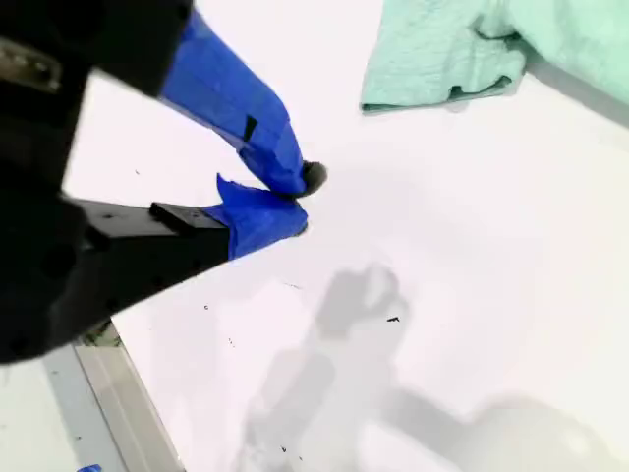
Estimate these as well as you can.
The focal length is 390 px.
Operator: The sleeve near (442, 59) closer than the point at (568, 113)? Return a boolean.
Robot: False
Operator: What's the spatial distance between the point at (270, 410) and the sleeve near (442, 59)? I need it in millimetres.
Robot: 171 millimetres
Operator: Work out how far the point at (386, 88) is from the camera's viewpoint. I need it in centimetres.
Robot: 16.4 centimetres
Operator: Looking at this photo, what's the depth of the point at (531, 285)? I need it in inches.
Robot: 5.2 inches
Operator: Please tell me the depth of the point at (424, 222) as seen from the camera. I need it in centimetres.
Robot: 15.5 centimetres
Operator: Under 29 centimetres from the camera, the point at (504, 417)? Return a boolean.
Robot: True
